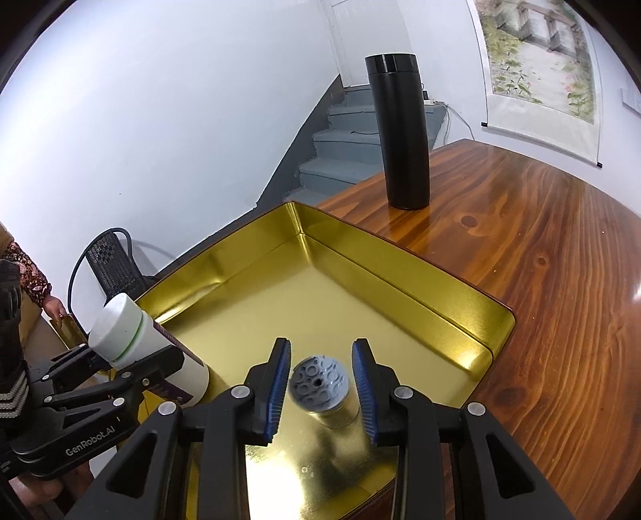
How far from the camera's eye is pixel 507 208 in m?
0.28

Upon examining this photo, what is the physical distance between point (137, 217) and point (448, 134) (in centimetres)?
202.5

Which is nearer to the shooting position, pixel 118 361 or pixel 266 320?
pixel 118 361

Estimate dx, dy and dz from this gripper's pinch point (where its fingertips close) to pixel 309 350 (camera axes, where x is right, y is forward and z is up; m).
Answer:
(-0.009, 0.067, -0.020)

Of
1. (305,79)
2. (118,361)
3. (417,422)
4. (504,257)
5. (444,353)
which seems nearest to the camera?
(417,422)

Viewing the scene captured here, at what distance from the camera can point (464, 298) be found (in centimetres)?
15.0

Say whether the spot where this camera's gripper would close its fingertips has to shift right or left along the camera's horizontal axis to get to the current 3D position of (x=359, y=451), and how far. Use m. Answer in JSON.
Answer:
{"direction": "right", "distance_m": 0.025}

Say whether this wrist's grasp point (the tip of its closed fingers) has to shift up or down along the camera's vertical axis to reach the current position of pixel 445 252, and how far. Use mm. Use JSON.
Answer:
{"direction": "up", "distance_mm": 68}

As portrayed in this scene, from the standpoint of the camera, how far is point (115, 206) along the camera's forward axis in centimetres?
104.0

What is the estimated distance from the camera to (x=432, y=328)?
18.0 centimetres

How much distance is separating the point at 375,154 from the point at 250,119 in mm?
866

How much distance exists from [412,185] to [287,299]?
215 mm

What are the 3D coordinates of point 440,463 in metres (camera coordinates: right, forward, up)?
(0.030, 0.044, -0.045)

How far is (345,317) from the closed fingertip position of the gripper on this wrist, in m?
0.09

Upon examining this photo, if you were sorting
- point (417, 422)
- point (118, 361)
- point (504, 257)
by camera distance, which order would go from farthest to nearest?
point (504, 257)
point (118, 361)
point (417, 422)

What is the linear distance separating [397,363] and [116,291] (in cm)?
154.4

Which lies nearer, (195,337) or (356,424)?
(356,424)

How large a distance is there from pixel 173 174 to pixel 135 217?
356 mm

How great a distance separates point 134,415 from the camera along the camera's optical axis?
0.08 meters

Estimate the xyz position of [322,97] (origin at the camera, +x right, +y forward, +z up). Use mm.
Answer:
(26, 1574, 1477)

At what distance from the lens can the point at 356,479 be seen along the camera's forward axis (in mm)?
115

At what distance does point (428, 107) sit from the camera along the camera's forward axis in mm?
1099

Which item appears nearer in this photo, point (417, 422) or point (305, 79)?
point (417, 422)

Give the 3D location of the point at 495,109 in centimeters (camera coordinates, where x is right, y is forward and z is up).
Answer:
(100.3, 87.0, 97.9)

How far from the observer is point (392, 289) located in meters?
0.22

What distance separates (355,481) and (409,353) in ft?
0.33

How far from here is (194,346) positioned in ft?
0.74
